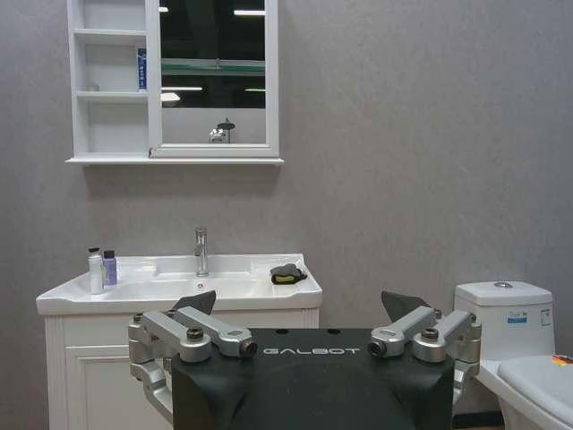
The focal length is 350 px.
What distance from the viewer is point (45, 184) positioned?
4.407ft

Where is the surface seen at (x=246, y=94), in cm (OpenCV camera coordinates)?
(-13.3, -45.8, 129.8)

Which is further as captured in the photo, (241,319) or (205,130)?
(205,130)

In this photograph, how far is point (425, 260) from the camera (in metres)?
1.489

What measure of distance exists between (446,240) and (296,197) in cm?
67.2

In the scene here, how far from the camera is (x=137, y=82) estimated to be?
1.313 meters

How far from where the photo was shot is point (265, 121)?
1.310 meters

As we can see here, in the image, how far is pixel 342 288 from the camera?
147.1 cm

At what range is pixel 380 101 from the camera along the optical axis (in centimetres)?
141.8

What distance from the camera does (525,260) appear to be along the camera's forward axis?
151.7 centimetres

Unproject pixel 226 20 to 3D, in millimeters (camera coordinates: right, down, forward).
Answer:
(-202, -719, 1262)

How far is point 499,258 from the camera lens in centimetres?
150.9

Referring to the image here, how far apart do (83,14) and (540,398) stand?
202.2 cm

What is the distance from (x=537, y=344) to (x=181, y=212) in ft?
4.929

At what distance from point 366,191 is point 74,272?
4.019ft

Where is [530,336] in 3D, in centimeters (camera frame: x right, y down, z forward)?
(97.5, 46.8, 135.4)

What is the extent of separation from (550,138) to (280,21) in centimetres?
124.0

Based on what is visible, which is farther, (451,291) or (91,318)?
(451,291)

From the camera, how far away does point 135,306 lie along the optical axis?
3.049ft

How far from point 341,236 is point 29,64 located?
4.530 feet

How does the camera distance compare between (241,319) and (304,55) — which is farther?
(304,55)
